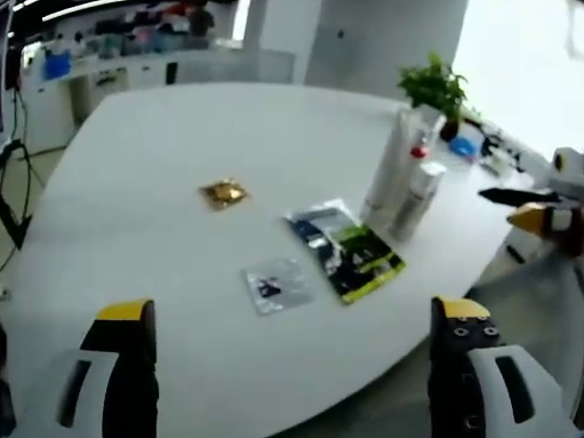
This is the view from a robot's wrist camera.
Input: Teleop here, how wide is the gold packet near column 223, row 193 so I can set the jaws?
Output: 0.061 m.
